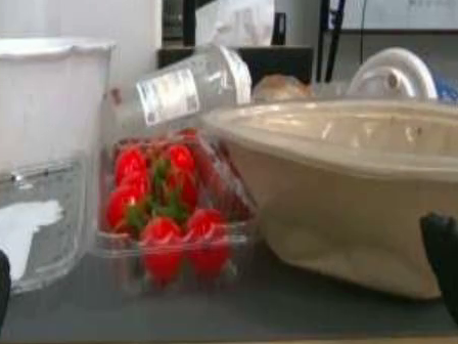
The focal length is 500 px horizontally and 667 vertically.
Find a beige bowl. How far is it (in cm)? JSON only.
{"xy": [342, 176], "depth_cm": 23.1}
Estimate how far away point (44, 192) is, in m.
0.399
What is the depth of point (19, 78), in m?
0.428
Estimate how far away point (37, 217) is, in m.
0.353
